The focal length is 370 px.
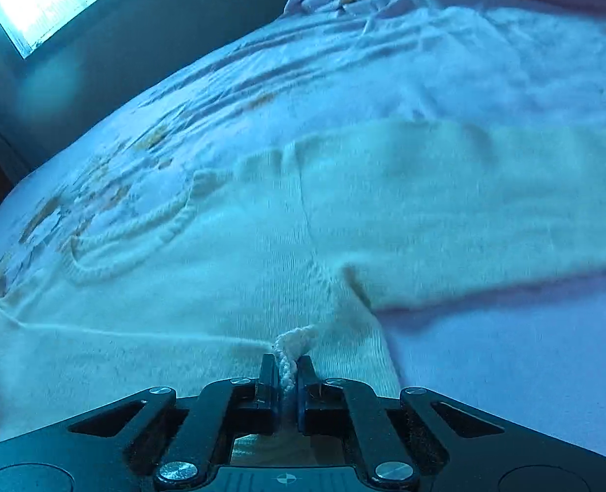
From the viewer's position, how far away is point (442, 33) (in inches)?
14.99

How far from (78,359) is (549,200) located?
0.318m

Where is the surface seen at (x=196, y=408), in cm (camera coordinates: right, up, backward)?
(-2.5, -3.7, -7.7)

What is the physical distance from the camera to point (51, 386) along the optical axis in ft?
0.691

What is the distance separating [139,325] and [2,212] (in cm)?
108.1

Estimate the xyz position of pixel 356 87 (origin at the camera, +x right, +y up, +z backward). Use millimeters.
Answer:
(53, 157, -337)

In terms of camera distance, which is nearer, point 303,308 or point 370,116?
point 303,308

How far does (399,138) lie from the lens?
24.9 centimetres

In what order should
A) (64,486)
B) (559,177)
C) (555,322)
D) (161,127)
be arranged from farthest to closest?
(161,127)
(559,177)
(555,322)
(64,486)

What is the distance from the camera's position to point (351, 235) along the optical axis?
0.661 ft

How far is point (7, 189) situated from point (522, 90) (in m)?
2.364

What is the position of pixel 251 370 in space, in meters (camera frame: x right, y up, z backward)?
(-0.024, -0.058, -0.164)

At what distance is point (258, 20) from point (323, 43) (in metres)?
1.271

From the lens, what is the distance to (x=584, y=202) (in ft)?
0.511

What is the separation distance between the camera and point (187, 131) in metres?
0.459

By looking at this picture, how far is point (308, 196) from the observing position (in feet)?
0.795

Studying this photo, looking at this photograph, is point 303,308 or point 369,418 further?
point 303,308

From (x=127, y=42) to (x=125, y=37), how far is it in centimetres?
2.8

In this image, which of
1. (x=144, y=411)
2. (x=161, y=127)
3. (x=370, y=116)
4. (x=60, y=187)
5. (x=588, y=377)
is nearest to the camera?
(x=144, y=411)

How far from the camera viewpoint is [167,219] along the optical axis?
11.93 inches

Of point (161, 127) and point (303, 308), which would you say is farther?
point (161, 127)

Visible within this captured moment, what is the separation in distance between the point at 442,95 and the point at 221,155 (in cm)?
21.2

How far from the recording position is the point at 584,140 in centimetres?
18.5
